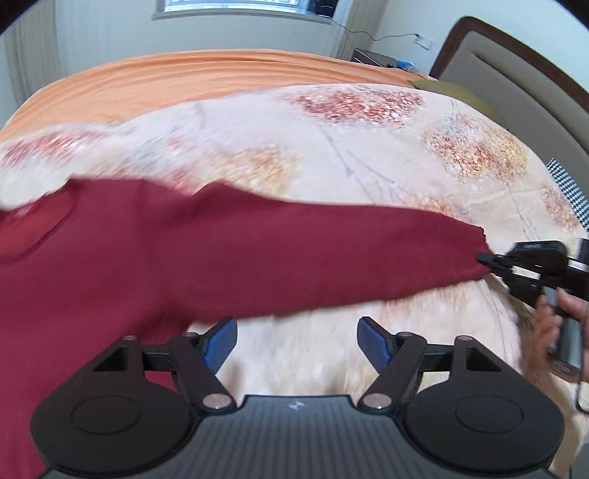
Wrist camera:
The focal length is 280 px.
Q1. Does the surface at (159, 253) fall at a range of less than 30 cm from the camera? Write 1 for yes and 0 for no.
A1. 1

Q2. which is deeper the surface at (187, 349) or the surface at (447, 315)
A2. The surface at (447, 315)

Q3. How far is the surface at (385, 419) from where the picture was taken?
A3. Approximately 5.0 cm

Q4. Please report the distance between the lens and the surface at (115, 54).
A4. Approximately 133.0 cm

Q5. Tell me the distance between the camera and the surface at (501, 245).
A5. Approximately 37.4 cm

